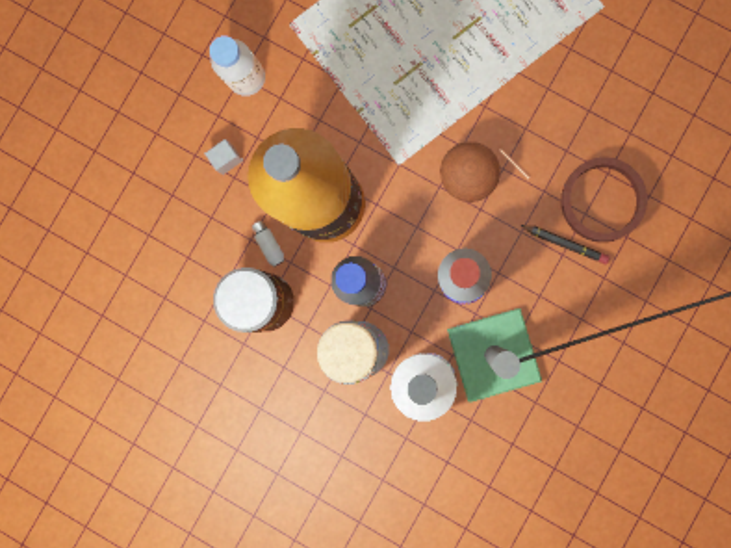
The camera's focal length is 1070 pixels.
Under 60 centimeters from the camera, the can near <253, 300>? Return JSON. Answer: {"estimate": false}
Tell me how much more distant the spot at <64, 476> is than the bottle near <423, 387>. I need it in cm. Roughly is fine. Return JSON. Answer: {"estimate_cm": 17}
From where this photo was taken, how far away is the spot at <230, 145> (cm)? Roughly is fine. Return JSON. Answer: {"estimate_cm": 121}
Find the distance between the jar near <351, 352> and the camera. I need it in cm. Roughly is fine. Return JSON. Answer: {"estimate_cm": 106}
